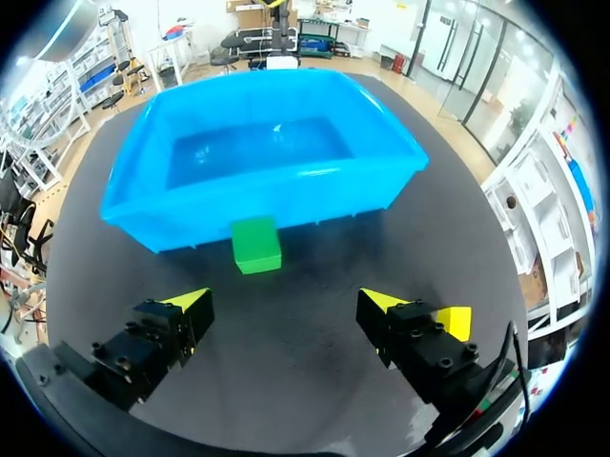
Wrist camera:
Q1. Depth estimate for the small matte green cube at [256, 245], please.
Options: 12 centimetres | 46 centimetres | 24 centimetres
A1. 12 centimetres

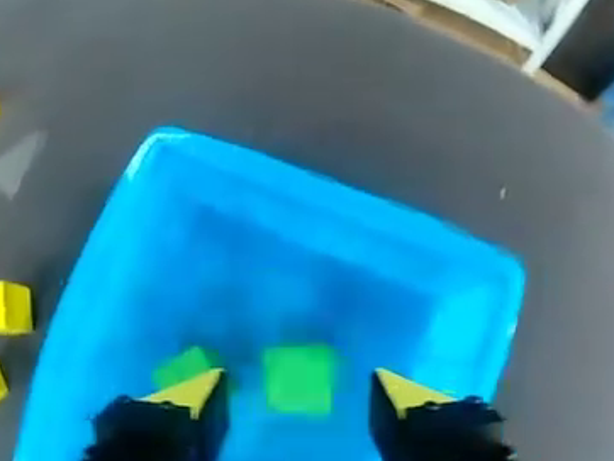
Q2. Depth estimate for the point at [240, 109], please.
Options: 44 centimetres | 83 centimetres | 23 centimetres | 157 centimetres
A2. 23 centimetres

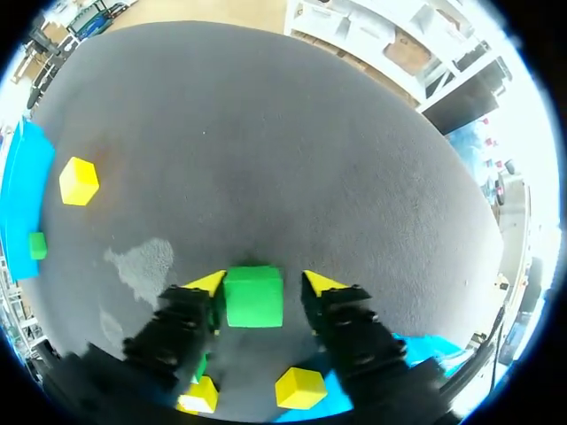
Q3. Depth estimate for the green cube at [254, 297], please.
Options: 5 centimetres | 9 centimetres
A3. 9 centimetres

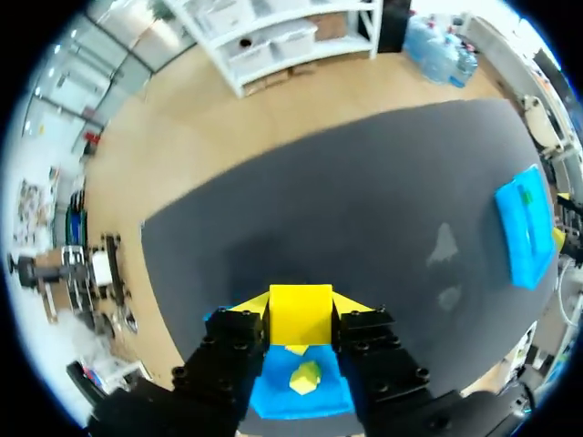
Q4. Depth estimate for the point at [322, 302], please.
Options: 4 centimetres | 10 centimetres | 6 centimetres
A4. 10 centimetres

